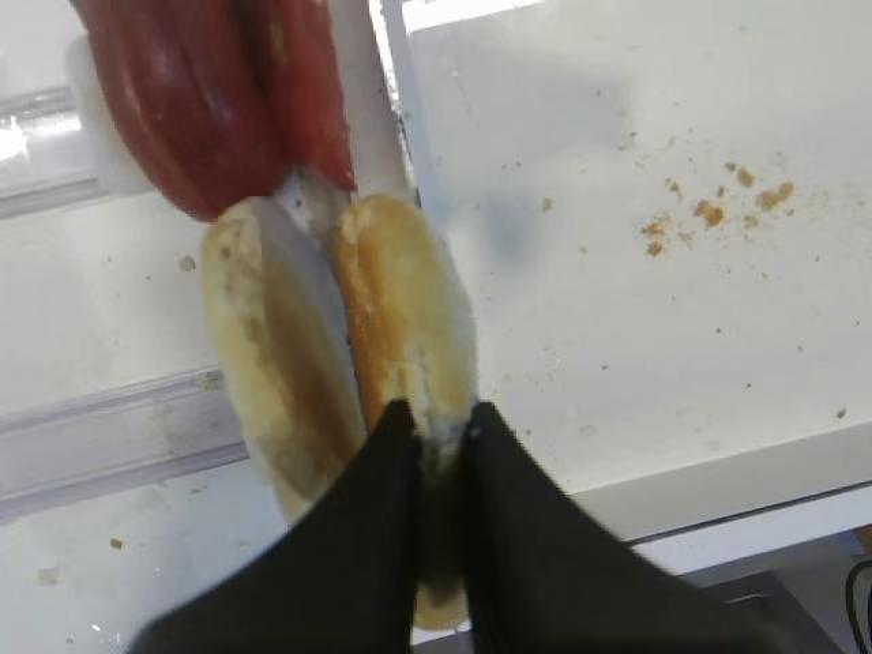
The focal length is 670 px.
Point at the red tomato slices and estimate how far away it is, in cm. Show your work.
Position in the image: (205, 97)
Edge pixels: (112, 115), (339, 78)
Apparent size = √((339 − 112)² + (115 − 78)²) = 230 px
Real size ≈ 5.5 cm
Distance from the camera = focal length × real size / apparent size = 670 × 5.5 / 230 = 16.0 cm
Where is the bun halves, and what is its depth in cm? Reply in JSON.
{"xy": [405, 311], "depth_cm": 10.7}
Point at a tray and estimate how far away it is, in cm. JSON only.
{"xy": [710, 472], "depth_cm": 26.0}
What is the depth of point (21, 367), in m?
0.231
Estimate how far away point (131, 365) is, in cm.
23.5
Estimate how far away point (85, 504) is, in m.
0.245
